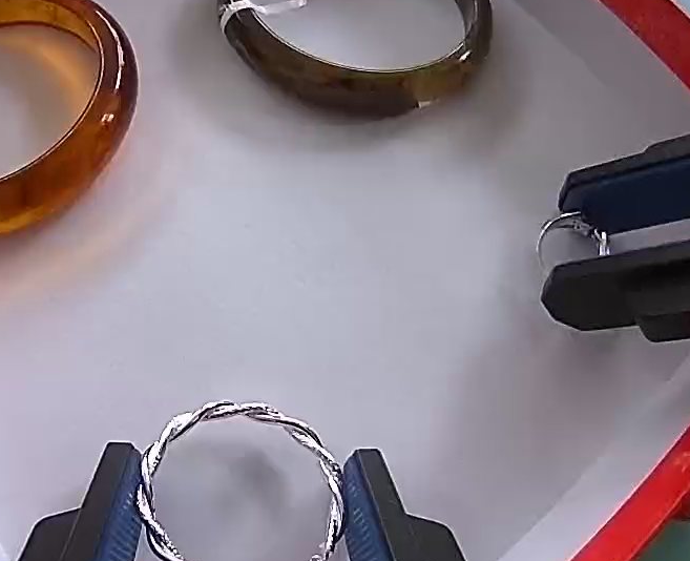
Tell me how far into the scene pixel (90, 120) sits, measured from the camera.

Approximately 13.2 cm.

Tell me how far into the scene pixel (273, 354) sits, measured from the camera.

Approximately 12.6 cm.

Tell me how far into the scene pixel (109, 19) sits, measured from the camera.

Approximately 14.5 cm.

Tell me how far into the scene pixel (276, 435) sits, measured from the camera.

Approximately 12.0 cm.

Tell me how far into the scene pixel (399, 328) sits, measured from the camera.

Approximately 13.2 cm.

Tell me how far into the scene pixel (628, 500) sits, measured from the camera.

Approximately 10.3 cm.

